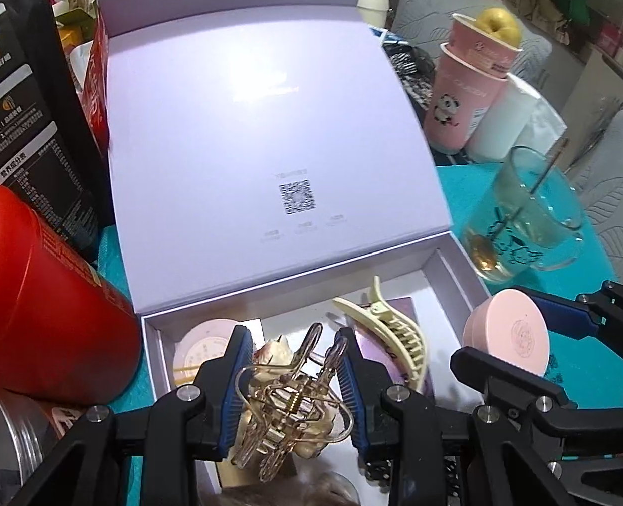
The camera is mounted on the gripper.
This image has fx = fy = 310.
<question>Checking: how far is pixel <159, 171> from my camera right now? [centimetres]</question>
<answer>Pixel <159, 171> sits about 16.3 cm away.</answer>
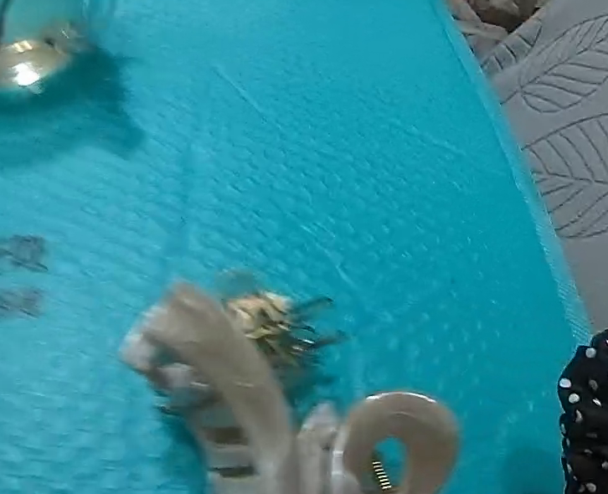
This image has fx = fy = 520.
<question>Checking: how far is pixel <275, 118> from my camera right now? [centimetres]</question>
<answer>Pixel <275, 118> sits about 23.1 cm away.</answer>
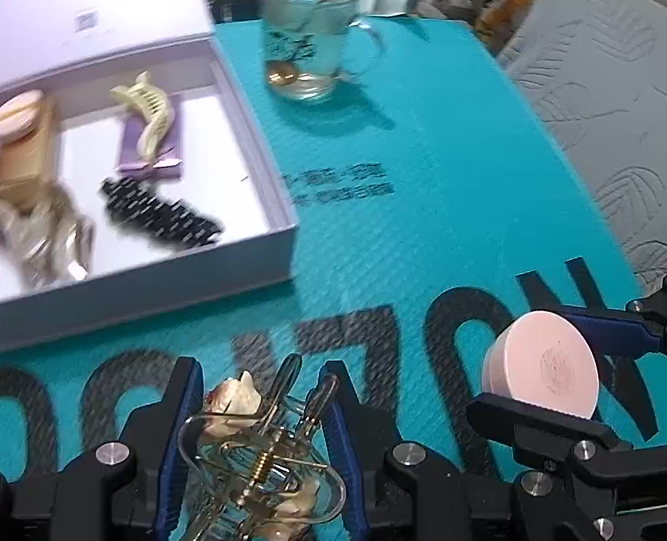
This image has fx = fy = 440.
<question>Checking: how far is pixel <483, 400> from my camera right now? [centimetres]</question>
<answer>Pixel <483, 400> sits about 13.6 cm away.</answer>
